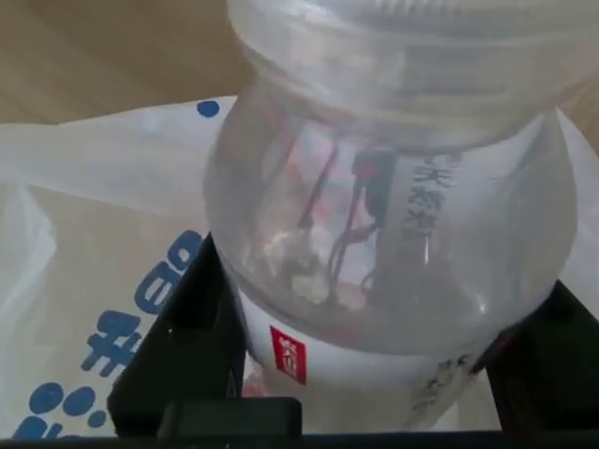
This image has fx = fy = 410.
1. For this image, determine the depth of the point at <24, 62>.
roughly 13.1 in
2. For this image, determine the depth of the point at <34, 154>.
roughly 10.3 in
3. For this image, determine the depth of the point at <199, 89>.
roughly 12.7 in
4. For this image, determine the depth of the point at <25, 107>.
roughly 11.9 in
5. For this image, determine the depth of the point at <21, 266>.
roughly 8.7 in
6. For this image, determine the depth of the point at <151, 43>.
roughly 14.1 in
